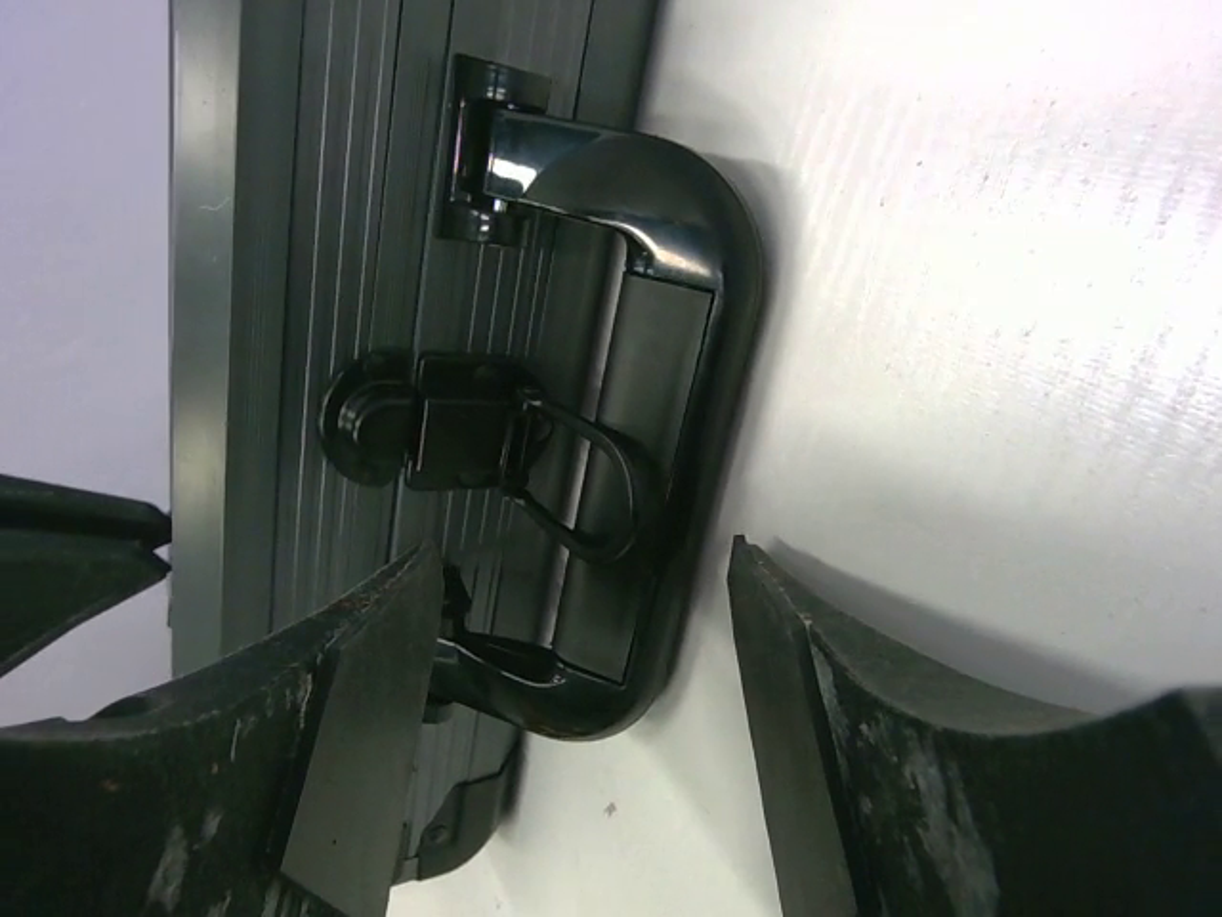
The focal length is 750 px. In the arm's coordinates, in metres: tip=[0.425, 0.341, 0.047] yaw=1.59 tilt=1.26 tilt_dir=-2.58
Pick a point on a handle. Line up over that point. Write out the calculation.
Handle: pixel (642, 186)
Going straight down, the gripper lands at: (637, 559)
Error right in the image ≈ 0.019 m
Error up in the image ≈ 0.070 m
Image right, in the arm's axes = (cos(yaw), sin(yaw)) = (cos(1.59), sin(1.59)) = (-0.019, 1.000)
Image up, in the arm's axes = (-sin(yaw), cos(yaw)) = (-1.000, -0.019)
Move = error right × image right + error up × image up = 0.019 × (-0.019, 1.000) + 0.070 × (-1.000, -0.019) = (-0.070, 0.018) m
Target = tip + move = (0.425, 0.341) + (-0.070, 0.018) = (0.355, 0.359) m
Distance to move = √((-0.070)² + 0.018²) = 0.072 m
Lined up already (within 0.02 m)? 0.072 ≥ 0.02, so no
